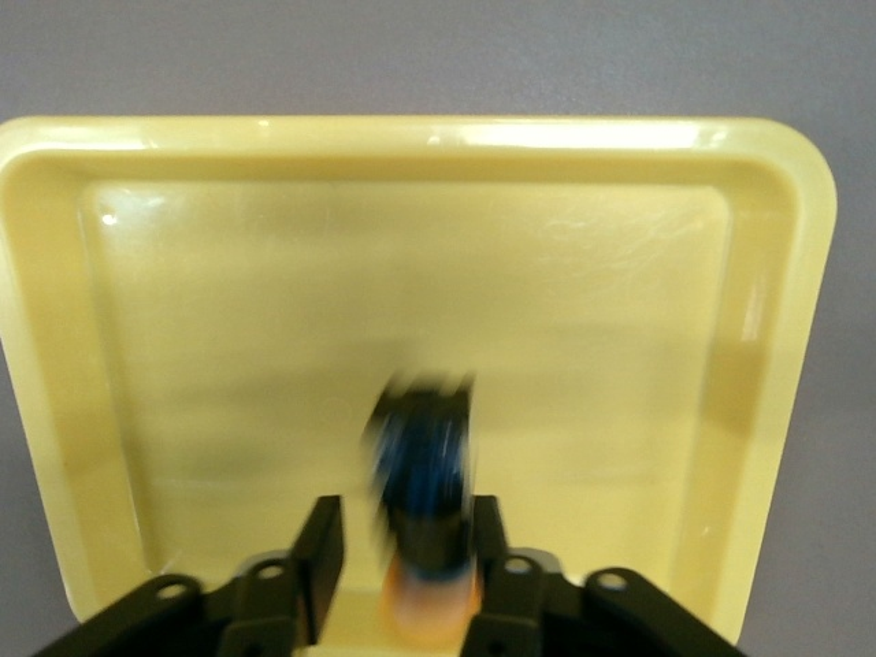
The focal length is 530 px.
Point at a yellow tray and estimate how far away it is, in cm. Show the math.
Pixel: (221, 284)
Opposite edges: (14, 384), (795, 384)
Span in pixels = 795 - 14 = 781 px
True span ≈ 32.9 cm
Depth = focal length · true span / span in pixels = 530 · 32.9 / 781 = 22.3 cm
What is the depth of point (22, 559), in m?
0.292
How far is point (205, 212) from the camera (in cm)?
23.0
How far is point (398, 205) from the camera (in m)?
0.224
